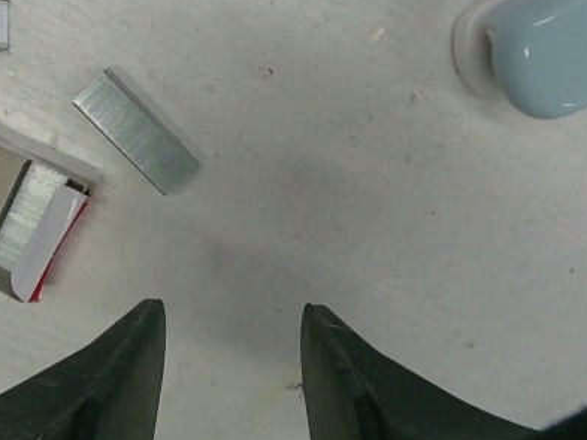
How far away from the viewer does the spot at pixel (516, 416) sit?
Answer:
0.221 m
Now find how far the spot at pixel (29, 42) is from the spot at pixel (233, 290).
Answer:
0.092 m
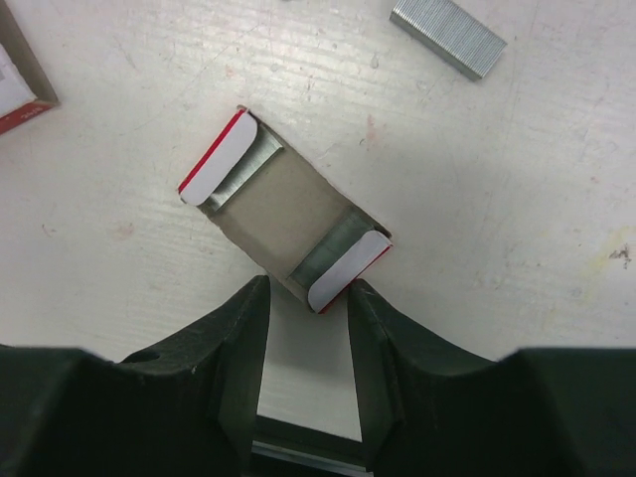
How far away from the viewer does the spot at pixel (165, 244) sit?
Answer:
0.153 m
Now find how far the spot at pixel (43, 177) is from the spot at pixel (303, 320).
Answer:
0.116 m
